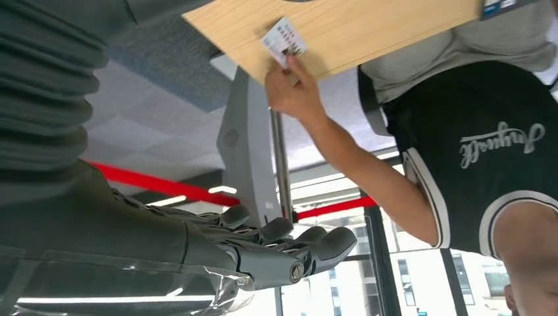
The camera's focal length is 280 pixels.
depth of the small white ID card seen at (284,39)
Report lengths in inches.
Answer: about 18.6 inches
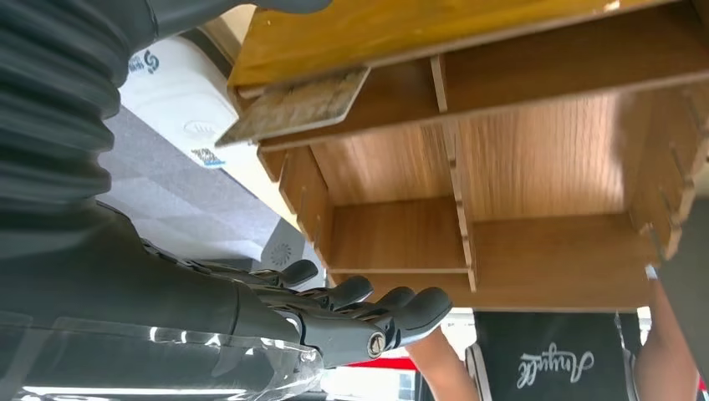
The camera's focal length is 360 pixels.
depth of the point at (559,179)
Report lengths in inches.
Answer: about 8.4 inches
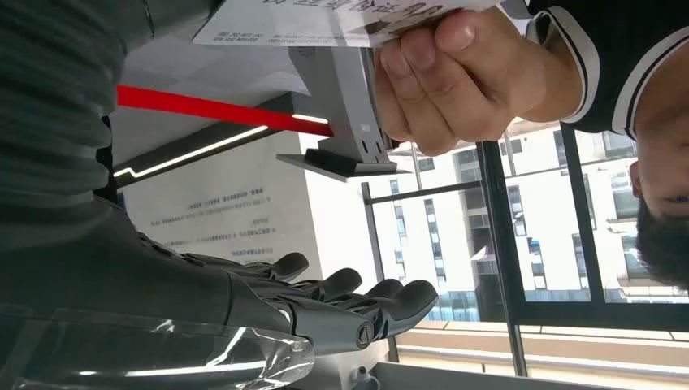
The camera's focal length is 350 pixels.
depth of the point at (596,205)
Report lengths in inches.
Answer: about 121.1 inches
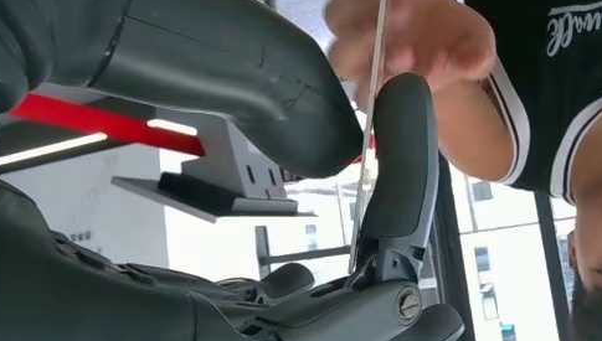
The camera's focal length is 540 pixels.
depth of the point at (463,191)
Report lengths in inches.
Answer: about 145.6 inches
